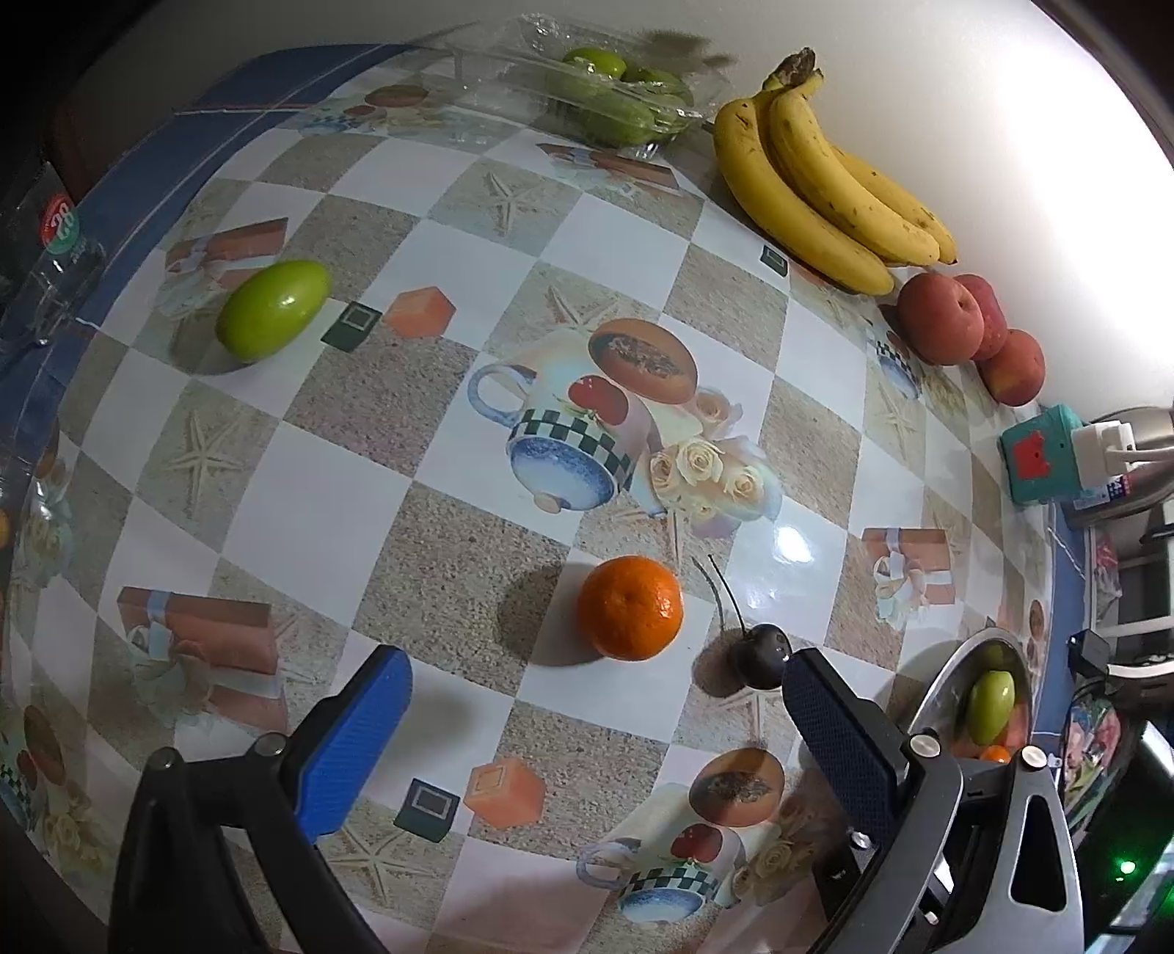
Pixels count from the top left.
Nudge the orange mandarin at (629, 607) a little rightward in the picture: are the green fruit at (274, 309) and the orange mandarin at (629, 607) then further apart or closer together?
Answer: Further apart.
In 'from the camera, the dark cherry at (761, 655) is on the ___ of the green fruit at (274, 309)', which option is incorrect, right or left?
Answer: Left.
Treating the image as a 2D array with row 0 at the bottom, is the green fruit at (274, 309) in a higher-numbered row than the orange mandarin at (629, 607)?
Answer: Yes.
